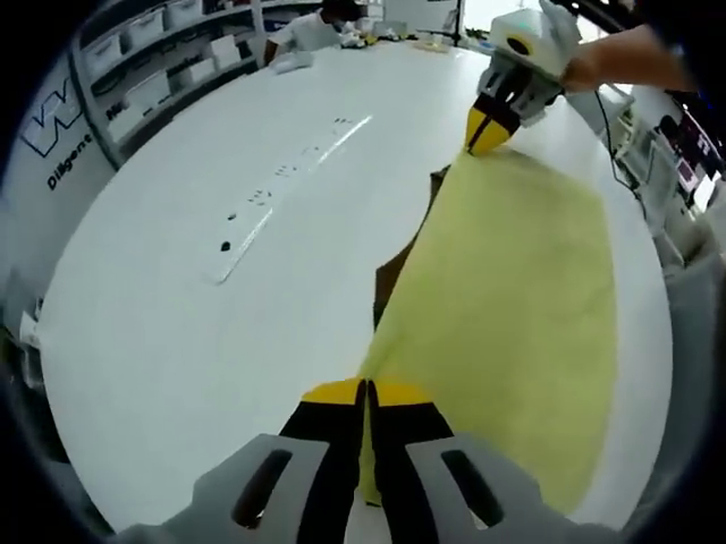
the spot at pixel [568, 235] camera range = 176 mm
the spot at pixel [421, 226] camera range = 185 mm
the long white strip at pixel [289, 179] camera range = 218 mm
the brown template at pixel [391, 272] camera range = 164 mm
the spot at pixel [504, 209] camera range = 189 mm
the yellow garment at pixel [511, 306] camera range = 146 mm
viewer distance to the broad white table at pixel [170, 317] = 146 mm
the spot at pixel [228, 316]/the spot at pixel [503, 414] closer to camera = the spot at pixel [503, 414]
